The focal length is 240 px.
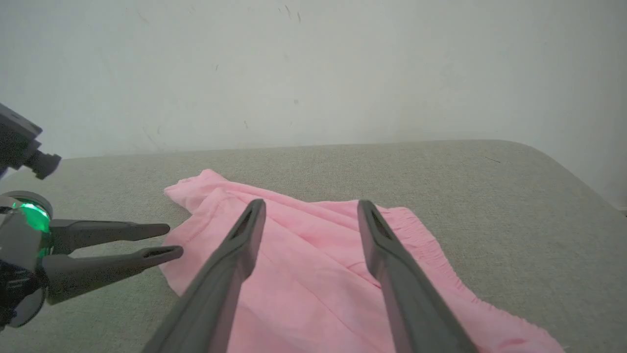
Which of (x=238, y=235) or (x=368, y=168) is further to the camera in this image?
(x=368, y=168)

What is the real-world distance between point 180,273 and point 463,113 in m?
0.58

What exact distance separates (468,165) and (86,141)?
899 mm

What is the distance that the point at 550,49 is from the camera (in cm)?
42.3

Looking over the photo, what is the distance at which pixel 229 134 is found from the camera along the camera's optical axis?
588mm

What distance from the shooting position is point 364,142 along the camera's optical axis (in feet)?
1.87

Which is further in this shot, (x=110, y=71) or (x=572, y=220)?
(x=110, y=71)

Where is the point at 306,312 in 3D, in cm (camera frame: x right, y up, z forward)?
(-0.3, -9.3, 16.5)

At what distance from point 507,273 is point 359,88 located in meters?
0.40

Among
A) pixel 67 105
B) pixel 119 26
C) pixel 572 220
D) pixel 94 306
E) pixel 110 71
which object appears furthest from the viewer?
pixel 67 105

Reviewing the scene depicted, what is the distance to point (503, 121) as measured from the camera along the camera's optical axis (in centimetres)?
51.3

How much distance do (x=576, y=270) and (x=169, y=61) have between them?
690 millimetres

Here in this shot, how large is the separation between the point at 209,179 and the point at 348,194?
0.604ft

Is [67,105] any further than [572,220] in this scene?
Yes

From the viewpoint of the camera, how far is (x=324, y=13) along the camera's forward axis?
0.42 metres

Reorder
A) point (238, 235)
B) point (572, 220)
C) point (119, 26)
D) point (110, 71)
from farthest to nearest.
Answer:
point (110, 71)
point (119, 26)
point (572, 220)
point (238, 235)

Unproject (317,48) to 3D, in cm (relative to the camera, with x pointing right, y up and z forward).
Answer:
(1.1, 24.6, 45.9)

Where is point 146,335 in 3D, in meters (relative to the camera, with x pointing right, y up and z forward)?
(-0.134, -0.130, 0.192)

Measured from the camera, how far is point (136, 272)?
7.00 inches

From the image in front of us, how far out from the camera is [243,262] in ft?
0.27

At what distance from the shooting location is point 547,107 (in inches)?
19.15

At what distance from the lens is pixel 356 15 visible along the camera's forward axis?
1.383 feet

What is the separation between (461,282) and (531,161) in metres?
0.29
